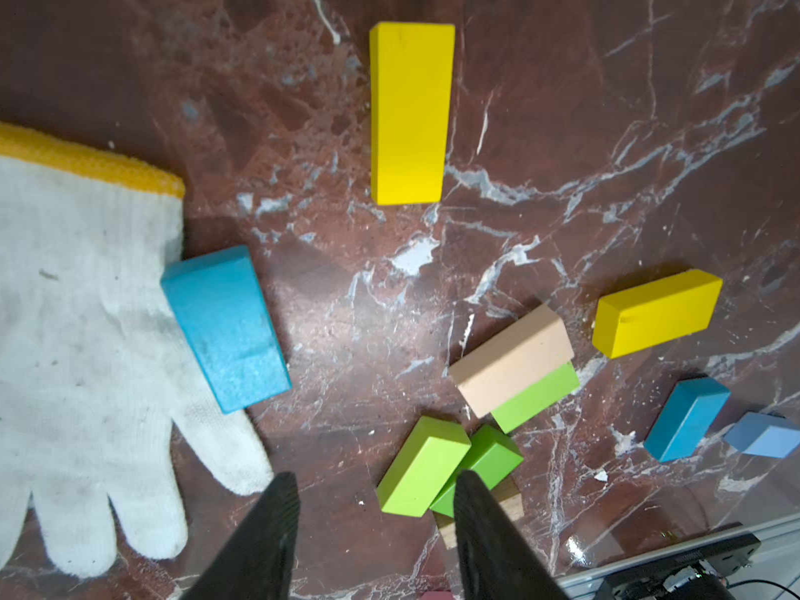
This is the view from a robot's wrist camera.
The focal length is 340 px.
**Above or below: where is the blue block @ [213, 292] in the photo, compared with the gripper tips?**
Above.

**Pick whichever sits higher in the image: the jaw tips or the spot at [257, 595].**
The jaw tips.

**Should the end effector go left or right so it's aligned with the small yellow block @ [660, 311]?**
Right.

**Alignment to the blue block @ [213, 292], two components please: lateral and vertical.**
Left by 5.8 cm, up by 3.6 cm.

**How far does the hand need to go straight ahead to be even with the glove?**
Roughly 4.2 cm.

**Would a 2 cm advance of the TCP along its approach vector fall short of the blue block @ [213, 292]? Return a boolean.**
True

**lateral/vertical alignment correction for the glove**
Left by 12.7 cm, up by 0.4 cm.

